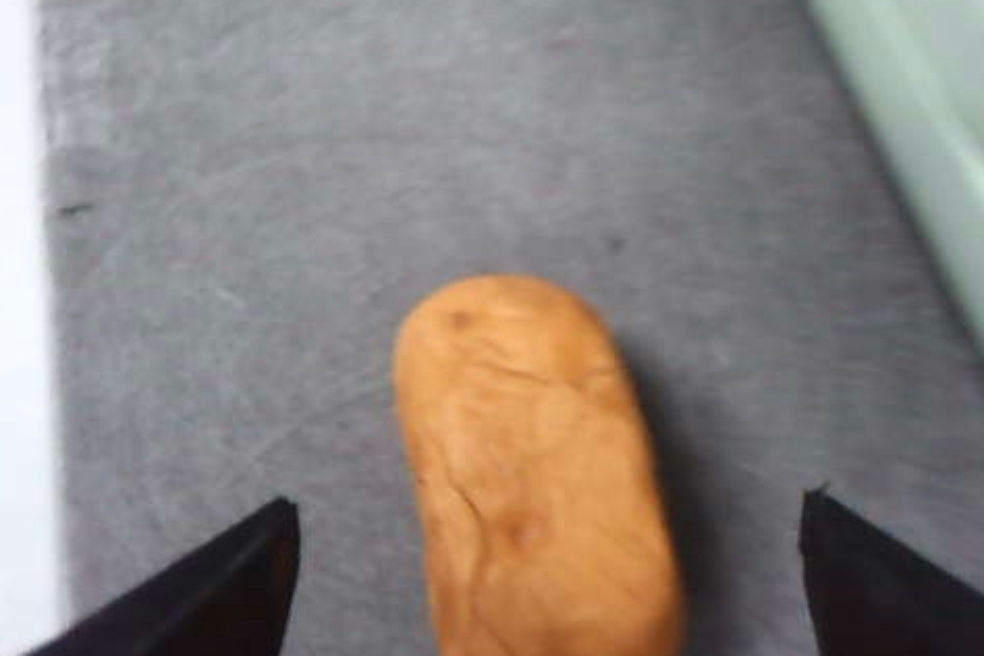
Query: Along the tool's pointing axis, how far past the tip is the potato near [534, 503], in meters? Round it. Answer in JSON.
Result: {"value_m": 0.04}
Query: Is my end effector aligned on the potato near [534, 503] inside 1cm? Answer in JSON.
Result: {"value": false}
